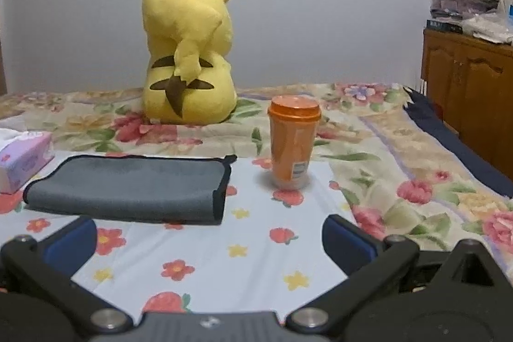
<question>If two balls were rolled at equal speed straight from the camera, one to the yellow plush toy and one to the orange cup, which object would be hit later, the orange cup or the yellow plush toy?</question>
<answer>the yellow plush toy</answer>
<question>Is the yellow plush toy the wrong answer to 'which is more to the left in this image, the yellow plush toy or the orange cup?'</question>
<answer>no</answer>
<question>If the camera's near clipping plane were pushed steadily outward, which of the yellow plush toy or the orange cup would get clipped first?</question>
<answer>the orange cup</answer>
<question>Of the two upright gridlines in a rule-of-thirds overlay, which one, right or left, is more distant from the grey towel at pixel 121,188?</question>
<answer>right</answer>
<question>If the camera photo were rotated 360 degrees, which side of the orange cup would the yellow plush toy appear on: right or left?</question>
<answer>left</answer>
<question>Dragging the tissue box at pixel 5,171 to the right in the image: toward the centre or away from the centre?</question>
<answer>toward the centre</answer>
